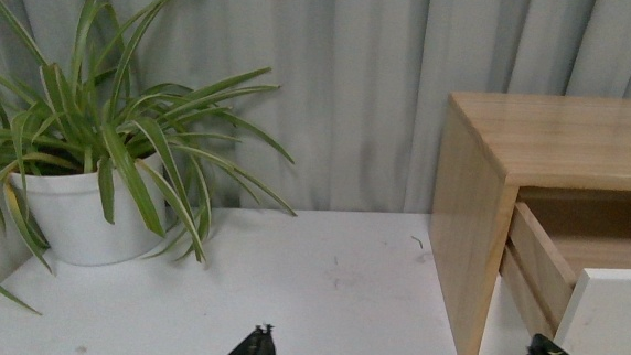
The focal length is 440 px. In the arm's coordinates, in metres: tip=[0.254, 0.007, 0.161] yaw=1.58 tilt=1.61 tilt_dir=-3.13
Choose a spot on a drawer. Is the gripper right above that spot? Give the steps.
Drawer: at (629, 320)
Where the gripper would land: below the picture
Offset right in the picture: about 0.150 m
Offset up in the picture: about 0.115 m
Picture right, in the arm's axes = (cos(yaw), sin(yaw)) = (cos(1.58), sin(1.58)) = (-0.009, 1.000)
Picture up, in the arm's axes = (-sin(yaw), cos(yaw)) = (-1.000, -0.009)
Move = offset right * picture right + offset up * picture up = 0.150 * (-0.009, 1.000) + 0.115 * (-1.000, -0.009) = (-0.116, 0.149) m
Target = tip + move = (0.254, 0.007) + (-0.116, 0.149) = (0.138, 0.156) m
Distance to move = sqrt((-0.116)^2 + 0.149^2) = 0.189 m
Lined up (within 0.02 m)? 0.189 >= 0.02, so no
